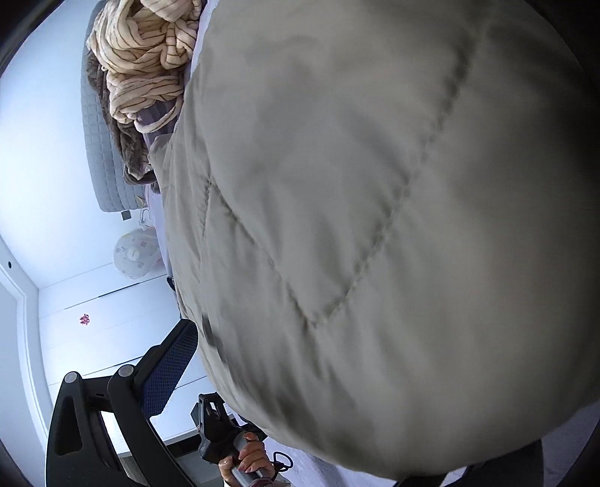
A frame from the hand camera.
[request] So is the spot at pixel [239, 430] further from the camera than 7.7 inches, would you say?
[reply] yes
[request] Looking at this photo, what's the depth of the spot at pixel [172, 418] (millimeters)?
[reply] 1302 millimeters
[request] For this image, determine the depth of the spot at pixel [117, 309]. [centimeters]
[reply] 175 centimeters
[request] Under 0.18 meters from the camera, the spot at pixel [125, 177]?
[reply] no
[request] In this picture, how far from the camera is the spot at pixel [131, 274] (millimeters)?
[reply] 1773 millimeters
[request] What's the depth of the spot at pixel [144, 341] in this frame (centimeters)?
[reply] 171 centimeters
